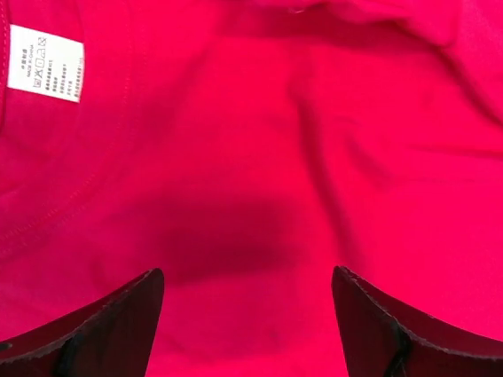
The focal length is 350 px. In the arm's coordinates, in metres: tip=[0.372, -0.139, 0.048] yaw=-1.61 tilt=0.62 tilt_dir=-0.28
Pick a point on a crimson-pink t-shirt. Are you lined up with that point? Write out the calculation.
Crimson-pink t-shirt: pixel (248, 146)
Where the gripper would land, going straight down: (240, 248)
Gap right in the picture: about 0.004 m
Gap up in the picture: about 0.052 m
Picture right, in the arm's axes = (cos(yaw), sin(yaw)) = (cos(-1.61), sin(-1.61)) = (-0.039, -0.999)
Picture up, in the arm's axes = (-sin(yaw), cos(yaw)) = (0.999, -0.039)
Move = gap right * picture right + gap up * picture up = 0.004 * (-0.039, -0.999) + 0.052 * (0.999, -0.039) = (0.052, -0.006) m
Goal = tip + move = (0.372, -0.139) + (0.052, -0.006) = (0.424, -0.145) m
Distance to move = sqrt(0.052^2 + (-0.006)^2) = 0.052 m
Lined up (within 0.02 m)? 0.052 >= 0.02, so no
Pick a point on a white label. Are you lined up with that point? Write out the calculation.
White label: pixel (45, 61)
Where the gripper would land, going straight down: (240, 248)
Gap right in the picture: about -0.080 m
Gap up in the picture: about 0.087 m
Picture right, in the arm's axes = (cos(yaw), sin(yaw)) = (cos(-1.61), sin(-1.61)) = (-0.039, -0.999)
Picture up, in the arm's axes = (-sin(yaw), cos(yaw)) = (0.999, -0.039)
Move = gap right * picture right + gap up * picture up = -0.080 * (-0.039, -0.999) + 0.087 * (0.999, -0.039) = (0.090, 0.077) m
Goal = tip + move = (0.372, -0.139) + (0.090, 0.077) = (0.462, -0.062) m
Distance to move = sqrt(0.090^2 + 0.077^2) = 0.118 m
Lined up (within 0.02 m)? 0.118 >= 0.02, so no
